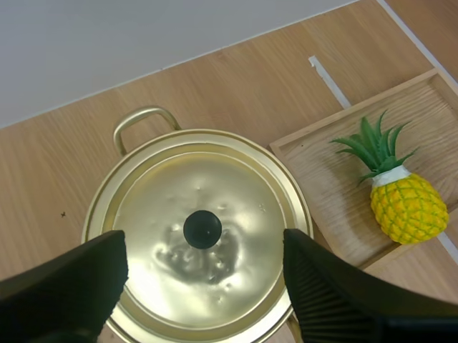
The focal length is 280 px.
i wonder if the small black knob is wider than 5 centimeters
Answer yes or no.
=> No.
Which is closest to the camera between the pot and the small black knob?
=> It looks like the small black knob is nearer.
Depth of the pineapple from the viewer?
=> About 24.8 centimeters from the camera.
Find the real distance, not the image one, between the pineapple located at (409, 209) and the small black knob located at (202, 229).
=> 19.0 centimeters
